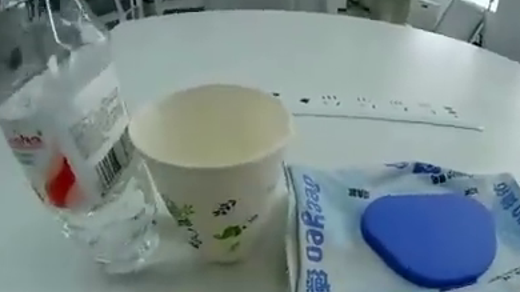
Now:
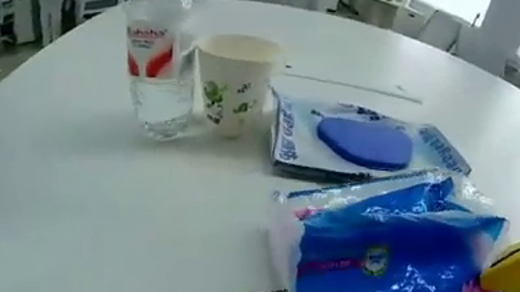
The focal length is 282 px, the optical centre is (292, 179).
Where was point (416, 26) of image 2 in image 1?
[432, 17]
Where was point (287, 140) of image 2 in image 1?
[315, 272]
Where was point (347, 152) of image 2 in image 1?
[410, 271]
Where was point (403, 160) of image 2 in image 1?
[487, 259]
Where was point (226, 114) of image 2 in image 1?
[205, 239]
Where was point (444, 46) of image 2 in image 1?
[467, 37]
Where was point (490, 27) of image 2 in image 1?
[506, 10]
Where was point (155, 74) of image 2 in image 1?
[64, 202]
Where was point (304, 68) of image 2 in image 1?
[327, 99]
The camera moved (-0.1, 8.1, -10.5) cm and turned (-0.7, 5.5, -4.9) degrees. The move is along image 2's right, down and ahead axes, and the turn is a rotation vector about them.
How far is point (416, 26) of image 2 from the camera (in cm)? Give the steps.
Same point in image 1: (432, 17)
Lens distortion: too large to triangulate
Estimated depth ≈ 271.9 cm
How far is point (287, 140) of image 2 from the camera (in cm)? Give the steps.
Same point in image 1: (315, 272)
Lens distortion: small
Without the rotation = (315, 272) rotated by (0.7, -5.5, 4.9) degrees = (280, 268)
Disparity in y = 268 - 140 = 128 px
Pixels from centre = 268 - 179 = 89 px
Depth = (focal length × move down - pixels from centre × move ahead) / disparity = (282 × 8.1 - 89 × (-10.5)) / 128 = (2284.2 - (-934.5)) / 128 = 3218.7 / 128 = 25.1 cm
